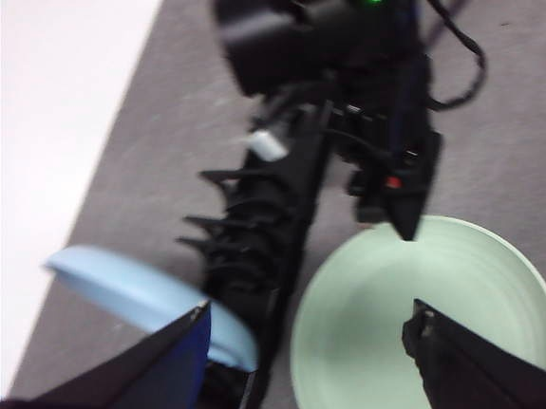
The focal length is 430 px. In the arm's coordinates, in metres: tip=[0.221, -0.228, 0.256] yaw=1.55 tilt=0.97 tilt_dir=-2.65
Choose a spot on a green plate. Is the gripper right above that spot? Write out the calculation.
Green plate: at (357, 383)
Going straight down, the gripper lands at: (522, 392)
Error right in the image ~ -0.132 m
Error up in the image ~ 0.014 m
Image right, in the arm's axes = (cos(yaw), sin(yaw)) = (cos(1.55), sin(1.55)) = (0.021, 1.000)
Image up, in the arm's axes = (-sin(yaw), cos(yaw)) = (-1.000, 0.021)
Move = error right * image right + error up * image up = -0.132 * (0.021, 1.000) + 0.014 * (-1.000, 0.021) = (-0.017, -0.132) m
New position = tip + move = (0.221, -0.228) + (-0.017, -0.132) = (0.204, -0.360) m
Distance to move = sqrt((-0.017)**2 + (-0.132)**2) = 0.133 m
Lined up (within 0.02 m)? 0.133 >= 0.02, so no
